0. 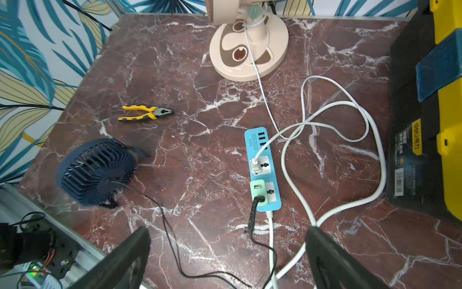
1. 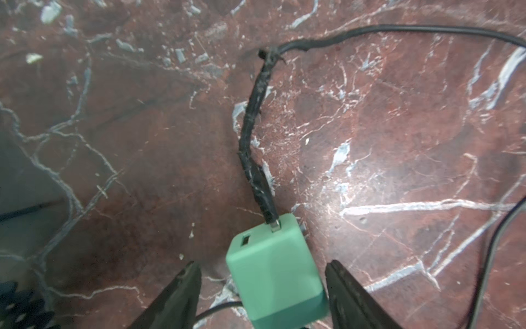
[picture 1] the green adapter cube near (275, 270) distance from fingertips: 9 mm.
